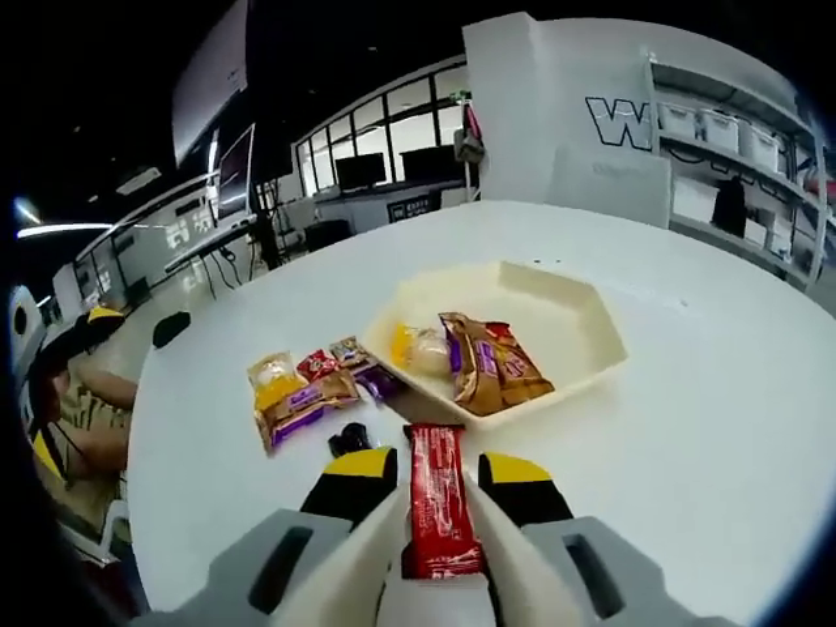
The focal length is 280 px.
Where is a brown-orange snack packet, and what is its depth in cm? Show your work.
Pixel: (474, 369)
Edge pixels: (451, 366), (495, 358)
Size in the image = √((495 - 451)² + (366 - 358)²) = 45 px
Physical size ≈ 2.8 cm
Distance = focal length · physical size / size in the image = 280 · 2.8 / 45 = 17.4 cm
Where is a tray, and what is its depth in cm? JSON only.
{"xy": [558, 319], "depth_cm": 24.8}
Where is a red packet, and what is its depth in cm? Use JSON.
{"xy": [446, 545], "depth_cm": 6.4}
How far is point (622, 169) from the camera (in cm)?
161.9
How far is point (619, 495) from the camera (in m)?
0.106
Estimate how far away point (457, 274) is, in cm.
30.0
